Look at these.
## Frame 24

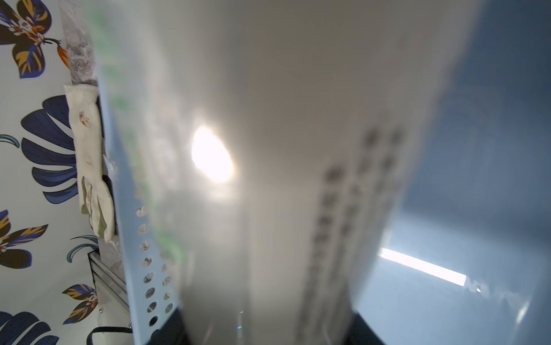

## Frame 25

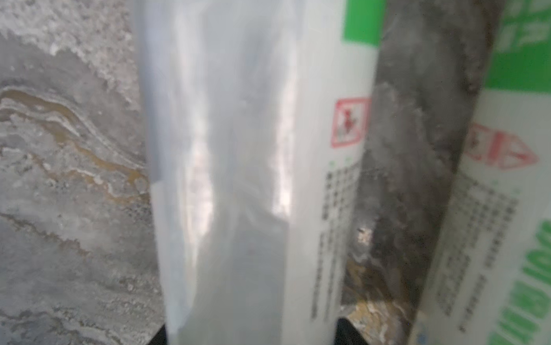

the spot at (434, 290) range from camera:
8 centimetres
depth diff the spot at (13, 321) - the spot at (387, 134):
3 centimetres
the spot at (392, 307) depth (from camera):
11 centimetres
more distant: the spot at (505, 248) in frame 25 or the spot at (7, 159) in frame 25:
the spot at (7, 159) in frame 25
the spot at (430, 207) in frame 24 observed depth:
11 centimetres
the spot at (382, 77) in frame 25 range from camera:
8 centimetres
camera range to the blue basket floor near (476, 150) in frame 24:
10 centimetres
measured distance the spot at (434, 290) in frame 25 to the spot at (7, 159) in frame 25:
15 centimetres
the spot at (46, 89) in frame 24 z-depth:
36 centimetres
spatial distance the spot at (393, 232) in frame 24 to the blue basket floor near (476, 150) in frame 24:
6 centimetres
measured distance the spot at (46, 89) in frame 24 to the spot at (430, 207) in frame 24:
59 centimetres
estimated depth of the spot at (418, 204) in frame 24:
12 centimetres
